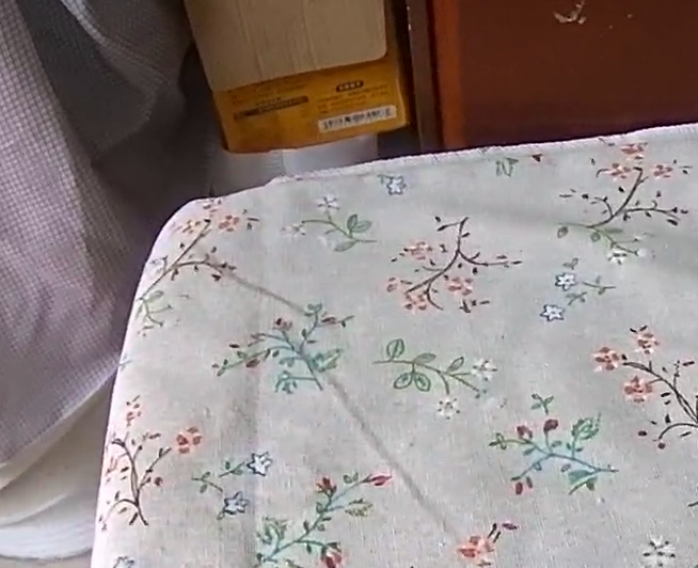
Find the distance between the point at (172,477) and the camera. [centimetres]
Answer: 27.9 cm
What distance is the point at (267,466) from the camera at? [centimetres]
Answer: 27.8 cm
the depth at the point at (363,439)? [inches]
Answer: 11.1 in
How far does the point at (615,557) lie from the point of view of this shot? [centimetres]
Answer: 22.8 cm
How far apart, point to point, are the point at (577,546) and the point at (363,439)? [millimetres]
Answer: 86 mm
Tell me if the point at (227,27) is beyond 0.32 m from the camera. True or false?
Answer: True
